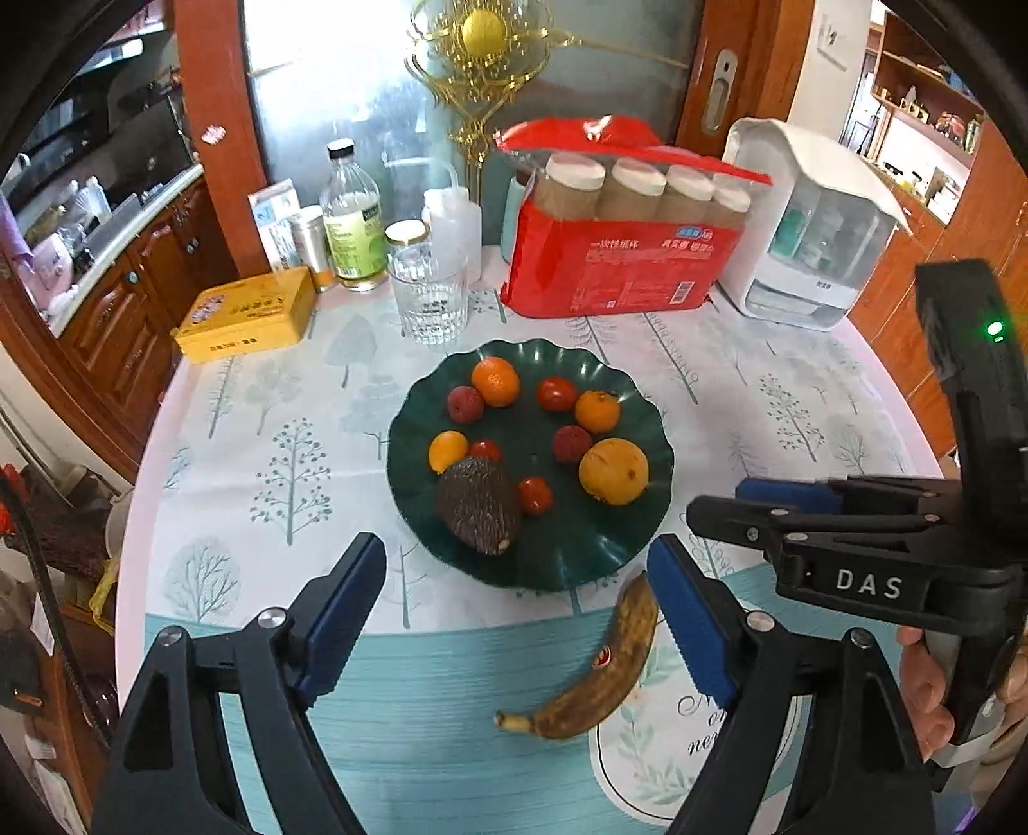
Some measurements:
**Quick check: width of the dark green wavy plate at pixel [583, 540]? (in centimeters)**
23.9 cm

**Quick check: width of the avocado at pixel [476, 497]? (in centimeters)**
6.8 cm

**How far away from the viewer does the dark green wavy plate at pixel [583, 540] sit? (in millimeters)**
299 mm

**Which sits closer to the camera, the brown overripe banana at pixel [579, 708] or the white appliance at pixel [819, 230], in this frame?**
the brown overripe banana

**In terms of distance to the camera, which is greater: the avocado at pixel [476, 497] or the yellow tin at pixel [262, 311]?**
the yellow tin

